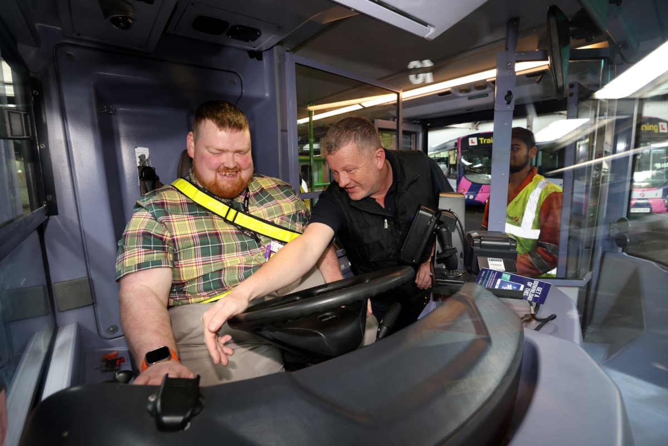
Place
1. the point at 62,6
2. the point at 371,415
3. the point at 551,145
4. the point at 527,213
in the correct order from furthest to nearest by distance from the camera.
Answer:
the point at 551,145
the point at 527,213
the point at 62,6
the point at 371,415

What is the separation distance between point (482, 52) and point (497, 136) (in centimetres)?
143

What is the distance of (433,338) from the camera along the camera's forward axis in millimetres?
729

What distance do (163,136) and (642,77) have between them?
130 inches

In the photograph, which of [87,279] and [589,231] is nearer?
[87,279]

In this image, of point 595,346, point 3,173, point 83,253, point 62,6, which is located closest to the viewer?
point 3,173

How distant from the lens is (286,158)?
2.65 meters

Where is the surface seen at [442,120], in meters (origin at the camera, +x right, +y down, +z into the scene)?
(2.43, -2.28, 7.36)

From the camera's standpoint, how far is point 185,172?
1.94 metres

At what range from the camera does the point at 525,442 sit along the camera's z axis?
0.56m

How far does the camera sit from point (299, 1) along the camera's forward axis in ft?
6.21

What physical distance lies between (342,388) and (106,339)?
2143mm

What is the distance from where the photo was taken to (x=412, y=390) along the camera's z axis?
1.95ft

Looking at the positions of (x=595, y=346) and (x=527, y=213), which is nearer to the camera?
(x=595, y=346)

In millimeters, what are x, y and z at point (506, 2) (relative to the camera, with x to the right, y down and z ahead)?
(1246, -1587, 2379)

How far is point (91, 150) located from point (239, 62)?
1229mm

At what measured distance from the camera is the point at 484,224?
3584 millimetres

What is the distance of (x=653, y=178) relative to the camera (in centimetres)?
228

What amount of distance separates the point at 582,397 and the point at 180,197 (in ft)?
5.47

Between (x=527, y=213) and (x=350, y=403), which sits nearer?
(x=350, y=403)

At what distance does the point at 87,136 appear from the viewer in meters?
1.96

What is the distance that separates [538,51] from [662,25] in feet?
2.22

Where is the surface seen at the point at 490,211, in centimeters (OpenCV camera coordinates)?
(130, -10, 274)
